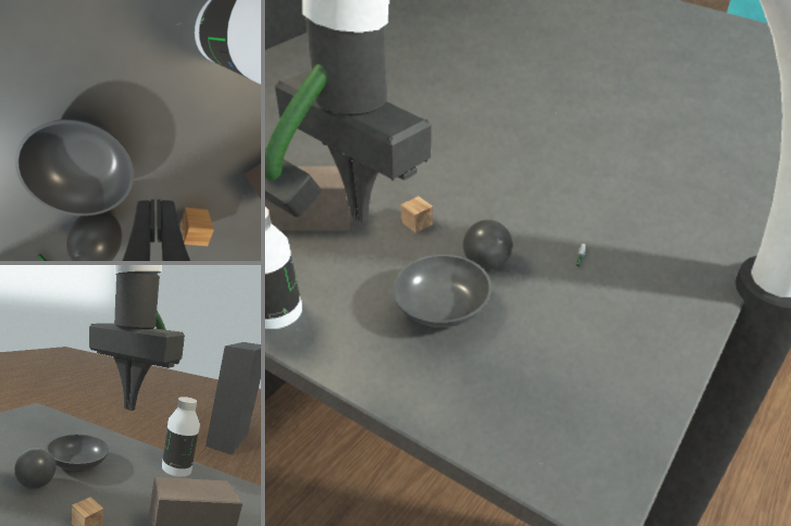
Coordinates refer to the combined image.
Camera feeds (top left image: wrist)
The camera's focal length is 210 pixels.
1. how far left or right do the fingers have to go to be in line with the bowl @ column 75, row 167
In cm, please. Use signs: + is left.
8.1
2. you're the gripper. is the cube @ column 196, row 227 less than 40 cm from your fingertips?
yes
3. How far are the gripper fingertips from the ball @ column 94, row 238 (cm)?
13.5
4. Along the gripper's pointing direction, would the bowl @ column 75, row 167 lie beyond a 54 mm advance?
yes
